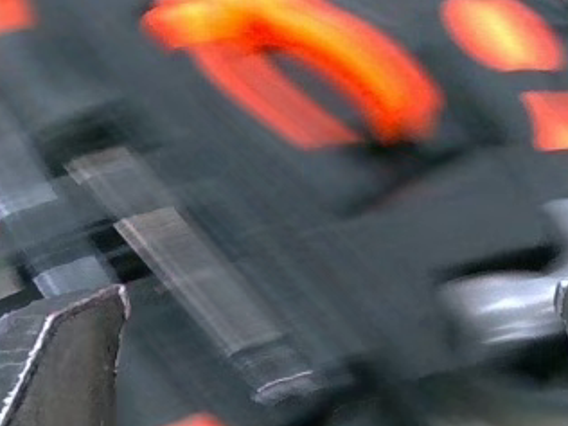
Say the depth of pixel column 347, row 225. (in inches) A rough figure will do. 7 in
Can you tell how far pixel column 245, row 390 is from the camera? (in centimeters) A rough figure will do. 15 cm
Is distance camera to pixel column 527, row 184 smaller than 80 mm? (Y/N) N
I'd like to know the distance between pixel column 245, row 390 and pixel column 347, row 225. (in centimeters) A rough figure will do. 5 cm
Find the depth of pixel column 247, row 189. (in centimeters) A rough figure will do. 19 cm
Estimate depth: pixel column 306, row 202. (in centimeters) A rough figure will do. 18 cm
